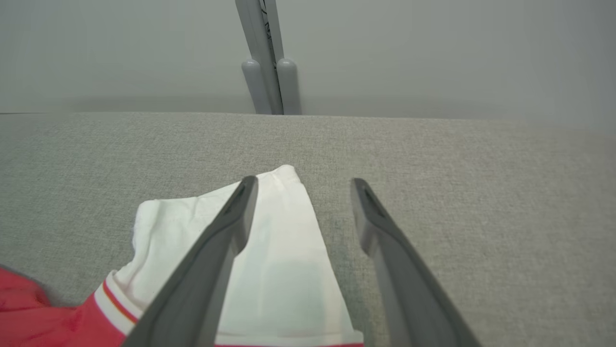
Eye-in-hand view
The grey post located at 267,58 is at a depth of 45.6 centimeters.
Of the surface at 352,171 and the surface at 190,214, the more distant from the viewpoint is the surface at 352,171.
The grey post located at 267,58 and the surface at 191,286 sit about 46.8 centimeters from each other.
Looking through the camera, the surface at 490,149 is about 19.7 centimeters away.
